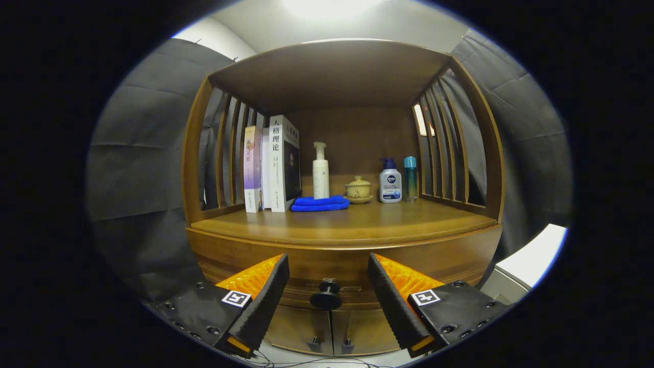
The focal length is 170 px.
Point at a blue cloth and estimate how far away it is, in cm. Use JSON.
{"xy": [305, 205], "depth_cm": 37.9}
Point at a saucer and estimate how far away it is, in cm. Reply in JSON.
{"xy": [357, 201], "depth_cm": 44.2}
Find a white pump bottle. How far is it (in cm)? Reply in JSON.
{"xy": [321, 165], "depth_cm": 43.9}
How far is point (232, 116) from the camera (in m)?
0.355
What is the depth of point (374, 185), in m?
0.530
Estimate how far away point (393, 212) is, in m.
0.328
